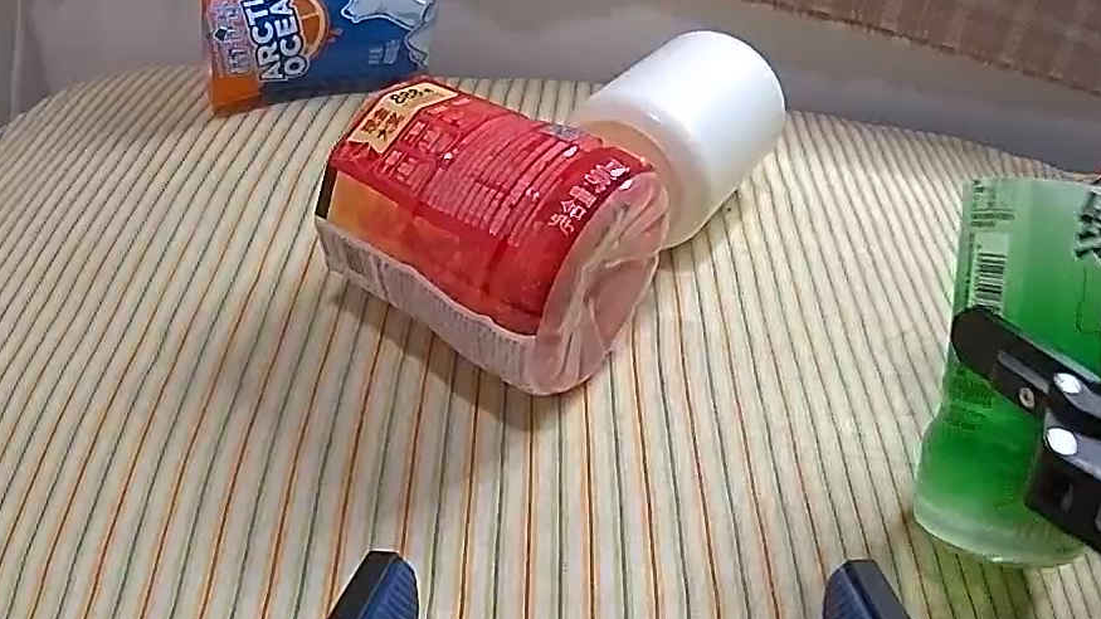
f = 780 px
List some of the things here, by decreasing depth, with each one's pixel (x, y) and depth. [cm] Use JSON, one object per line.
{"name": "white plastic bottle", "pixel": [704, 107], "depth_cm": 29.3}
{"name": "red food package", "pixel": [527, 245], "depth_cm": 21.0}

